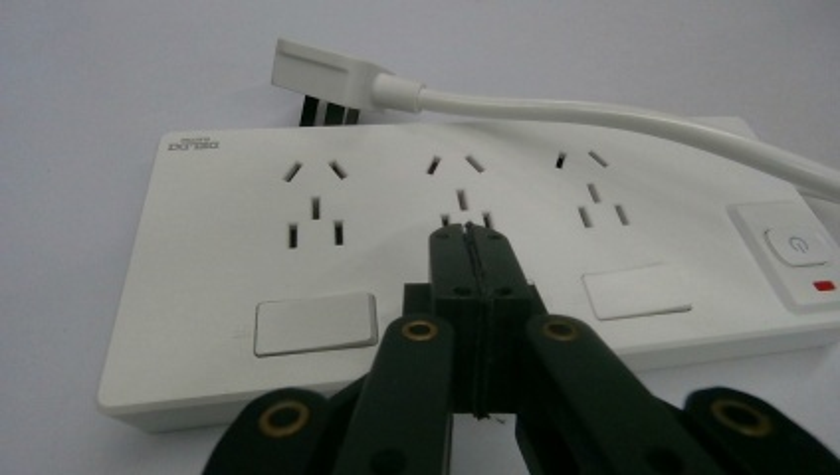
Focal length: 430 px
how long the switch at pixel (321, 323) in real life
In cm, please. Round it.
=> 3
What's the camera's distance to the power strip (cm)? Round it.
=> 13
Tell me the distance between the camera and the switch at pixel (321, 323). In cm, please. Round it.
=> 11
